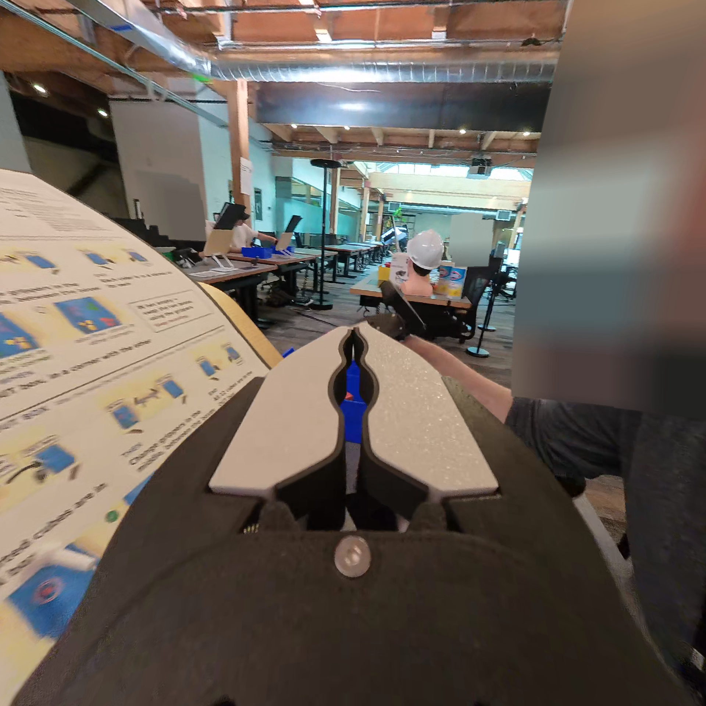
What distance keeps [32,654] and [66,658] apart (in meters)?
0.162

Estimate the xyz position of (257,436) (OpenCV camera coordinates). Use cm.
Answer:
(-2.4, 2.1, 7.5)

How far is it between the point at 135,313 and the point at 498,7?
4.589 metres

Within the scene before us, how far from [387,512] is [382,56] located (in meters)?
4.175

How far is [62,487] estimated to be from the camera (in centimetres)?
16.8

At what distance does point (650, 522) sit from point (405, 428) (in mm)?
429

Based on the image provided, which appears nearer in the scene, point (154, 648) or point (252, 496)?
point (154, 648)

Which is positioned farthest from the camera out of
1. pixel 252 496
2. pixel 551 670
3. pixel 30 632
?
pixel 30 632

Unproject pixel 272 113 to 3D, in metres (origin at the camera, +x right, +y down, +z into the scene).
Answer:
(-1.086, -3.232, 4.002)

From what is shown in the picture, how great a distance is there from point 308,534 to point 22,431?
0.701 feet

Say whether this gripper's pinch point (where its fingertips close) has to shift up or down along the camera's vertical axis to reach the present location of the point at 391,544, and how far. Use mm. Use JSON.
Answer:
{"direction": "down", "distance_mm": 43}

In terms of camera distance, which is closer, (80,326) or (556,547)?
(556,547)

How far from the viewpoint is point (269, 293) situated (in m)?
4.738

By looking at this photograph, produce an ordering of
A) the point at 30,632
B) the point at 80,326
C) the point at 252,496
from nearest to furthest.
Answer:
the point at 252,496, the point at 30,632, the point at 80,326

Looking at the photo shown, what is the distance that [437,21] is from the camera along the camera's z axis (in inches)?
115.66

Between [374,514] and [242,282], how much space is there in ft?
8.709

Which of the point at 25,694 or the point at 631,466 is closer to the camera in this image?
the point at 25,694

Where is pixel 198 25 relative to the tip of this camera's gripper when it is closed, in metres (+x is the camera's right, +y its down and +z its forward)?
(-1.852, -3.906, 3.396)

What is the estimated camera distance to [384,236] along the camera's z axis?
12.705 feet

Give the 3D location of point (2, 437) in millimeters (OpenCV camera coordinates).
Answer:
(-190, 46, 161)

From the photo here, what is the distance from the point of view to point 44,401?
18.2 cm

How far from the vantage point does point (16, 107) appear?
4.843 m

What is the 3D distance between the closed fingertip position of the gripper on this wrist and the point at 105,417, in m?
0.188

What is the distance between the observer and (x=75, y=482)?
174 millimetres

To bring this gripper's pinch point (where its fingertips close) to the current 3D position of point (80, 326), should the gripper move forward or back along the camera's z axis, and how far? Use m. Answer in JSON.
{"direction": "forward", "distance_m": 0.081}

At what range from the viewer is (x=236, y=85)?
3.689m

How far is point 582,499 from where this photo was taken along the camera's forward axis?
19.76 inches
